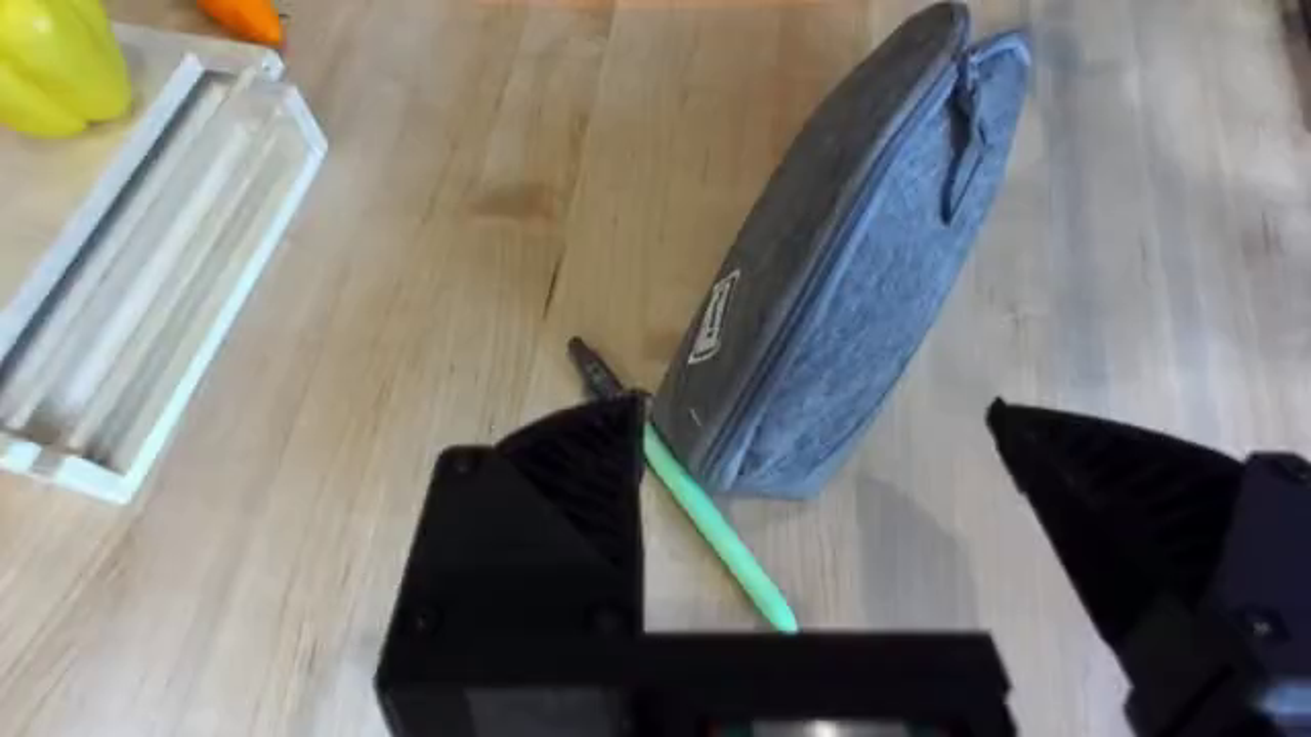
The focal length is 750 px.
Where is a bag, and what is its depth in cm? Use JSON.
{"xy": [857, 232], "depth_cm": 24.4}
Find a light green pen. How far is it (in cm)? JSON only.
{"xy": [599, 377], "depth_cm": 31.6}
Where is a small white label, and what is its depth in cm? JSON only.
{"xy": [707, 340], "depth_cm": 28.0}
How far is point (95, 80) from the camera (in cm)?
27.1
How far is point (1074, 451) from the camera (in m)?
0.168
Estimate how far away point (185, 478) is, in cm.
30.0
